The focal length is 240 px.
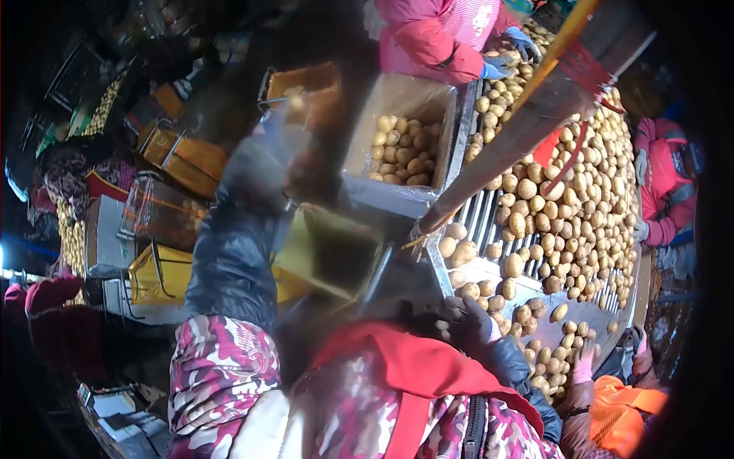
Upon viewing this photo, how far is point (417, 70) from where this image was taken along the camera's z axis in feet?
1.988

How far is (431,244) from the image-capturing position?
0.492m

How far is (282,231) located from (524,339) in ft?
2.233

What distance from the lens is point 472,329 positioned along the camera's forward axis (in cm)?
36.5

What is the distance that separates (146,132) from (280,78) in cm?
145.1

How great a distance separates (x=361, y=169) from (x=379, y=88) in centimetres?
27.4

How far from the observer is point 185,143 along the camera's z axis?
850 millimetres

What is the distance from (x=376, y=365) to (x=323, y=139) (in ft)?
2.571

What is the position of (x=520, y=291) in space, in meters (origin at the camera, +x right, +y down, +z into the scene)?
(0.442, 0.171, 0.491)

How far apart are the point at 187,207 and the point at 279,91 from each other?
86.7 cm

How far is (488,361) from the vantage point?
1.020 ft

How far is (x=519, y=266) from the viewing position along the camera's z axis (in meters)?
0.476

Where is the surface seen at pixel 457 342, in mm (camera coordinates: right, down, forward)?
(203, 224, 387)

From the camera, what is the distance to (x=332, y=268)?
1269mm

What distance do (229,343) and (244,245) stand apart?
13.7 cm

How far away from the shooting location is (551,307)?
1.530ft

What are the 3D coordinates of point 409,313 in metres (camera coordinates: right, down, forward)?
(0.306, 0.476, 1.216)

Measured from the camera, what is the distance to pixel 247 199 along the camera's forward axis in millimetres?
307
